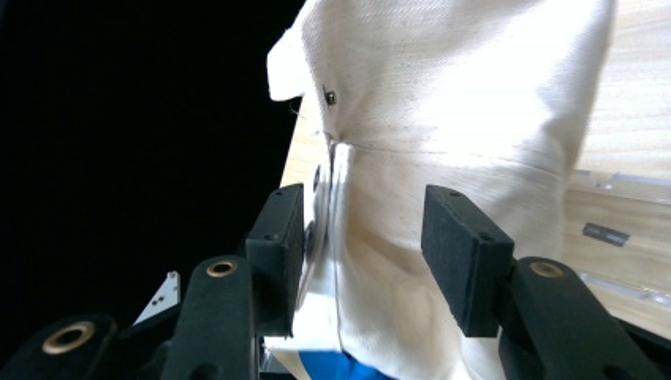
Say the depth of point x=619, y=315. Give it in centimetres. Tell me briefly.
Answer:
Point x=619, y=315 lies at roughly 23.8 cm from the camera.
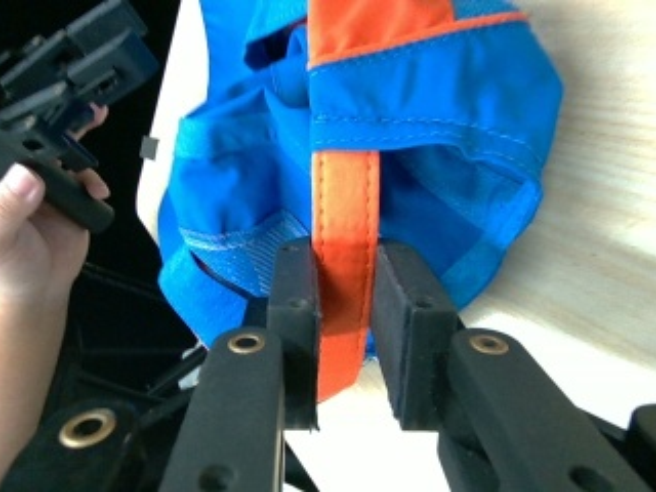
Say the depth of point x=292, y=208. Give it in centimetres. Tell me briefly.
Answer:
Point x=292, y=208 lies at roughly 15.6 cm from the camera.
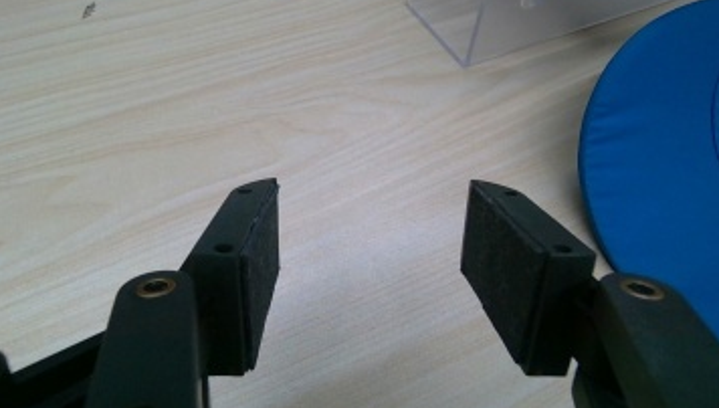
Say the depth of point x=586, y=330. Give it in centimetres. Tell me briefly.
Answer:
Point x=586, y=330 lies at roughly 7.3 cm from the camera.
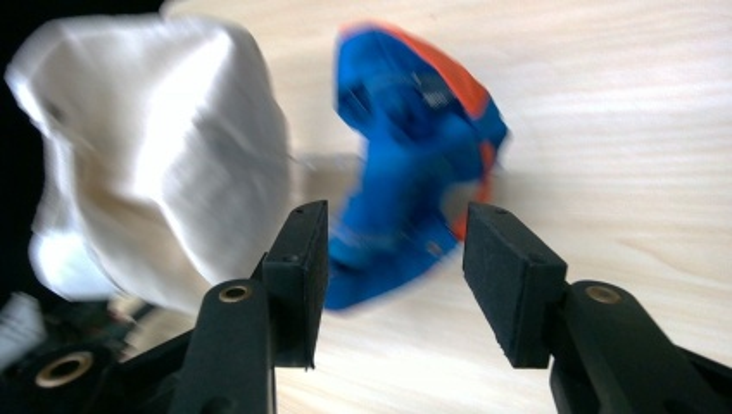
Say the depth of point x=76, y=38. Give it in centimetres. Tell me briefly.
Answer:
Point x=76, y=38 lies at roughly 20.9 cm from the camera.
